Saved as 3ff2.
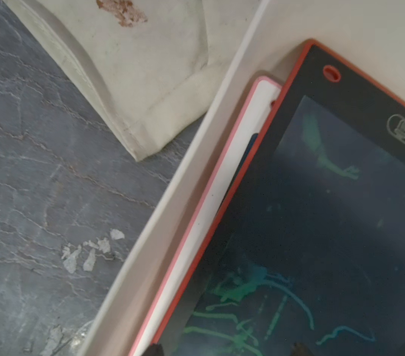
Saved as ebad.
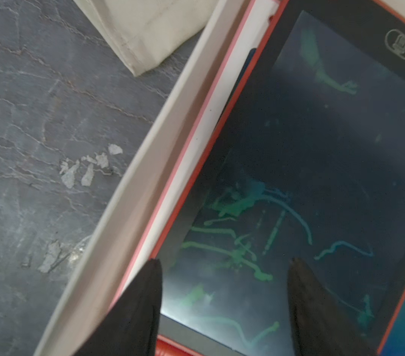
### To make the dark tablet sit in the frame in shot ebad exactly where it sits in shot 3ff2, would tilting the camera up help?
yes

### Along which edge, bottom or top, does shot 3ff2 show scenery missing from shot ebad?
top

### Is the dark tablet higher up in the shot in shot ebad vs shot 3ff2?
yes

